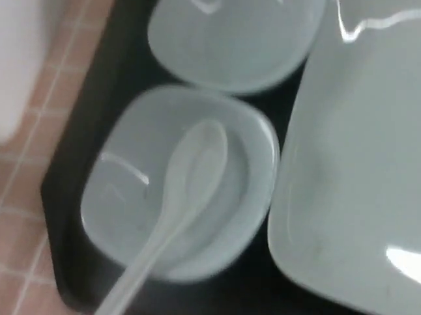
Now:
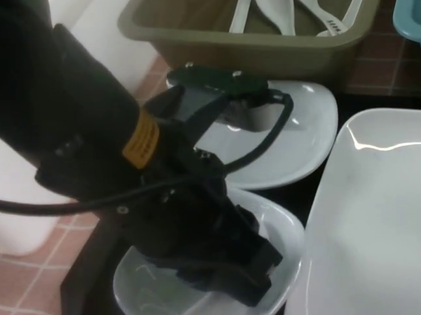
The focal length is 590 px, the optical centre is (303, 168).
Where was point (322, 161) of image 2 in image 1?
[308, 50]
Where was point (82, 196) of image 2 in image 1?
moved
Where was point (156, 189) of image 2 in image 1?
moved
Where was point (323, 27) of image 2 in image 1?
out of view
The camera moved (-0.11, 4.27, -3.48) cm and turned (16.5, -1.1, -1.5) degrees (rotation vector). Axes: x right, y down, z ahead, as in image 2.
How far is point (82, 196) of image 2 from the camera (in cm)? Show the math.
Match in image 1: it moved, so can't triangulate
Depth ~ 29.8 cm
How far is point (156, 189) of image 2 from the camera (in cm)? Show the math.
Match in image 1: it moved, so can't triangulate
Depth ~ 30.8 cm
